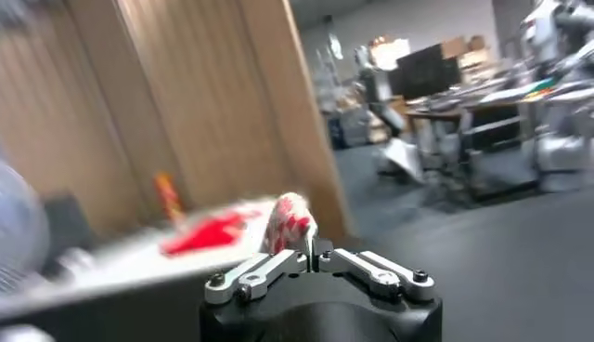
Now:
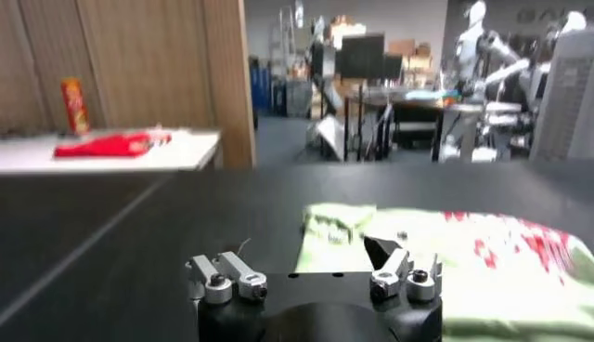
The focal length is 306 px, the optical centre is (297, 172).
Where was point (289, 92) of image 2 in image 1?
[344, 124]
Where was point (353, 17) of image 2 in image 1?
[390, 34]
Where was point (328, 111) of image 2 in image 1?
[392, 135]
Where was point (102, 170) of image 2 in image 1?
[208, 266]
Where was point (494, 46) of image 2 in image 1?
[577, 14]
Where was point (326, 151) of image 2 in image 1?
[400, 174]
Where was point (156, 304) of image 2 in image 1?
out of view
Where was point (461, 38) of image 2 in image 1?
[528, 19]
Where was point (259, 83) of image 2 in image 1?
hidden
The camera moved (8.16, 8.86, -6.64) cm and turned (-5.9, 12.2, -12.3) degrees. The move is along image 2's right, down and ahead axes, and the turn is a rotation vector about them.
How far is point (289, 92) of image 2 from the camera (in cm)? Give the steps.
In image 1: (344, 124)
Lens distortion: small
With the camera's turn undone = (344, 124) rotated by (5.9, -12.2, 12.3) degrees = (292, 96)
Parallax in y = 96 - 92 = 4 px, too small to triangulate
Estimated depth ~ 637.1 cm
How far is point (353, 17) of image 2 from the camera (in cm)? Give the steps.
In image 1: (390, 34)
Lens distortion: small
With the camera's turn undone = (390, 34) rotated by (5.9, -12.2, 12.3) degrees = (355, 19)
Parallax in x = 355 - 353 = 2 px, too small to triangulate
Estimated depth ~ 680.1 cm
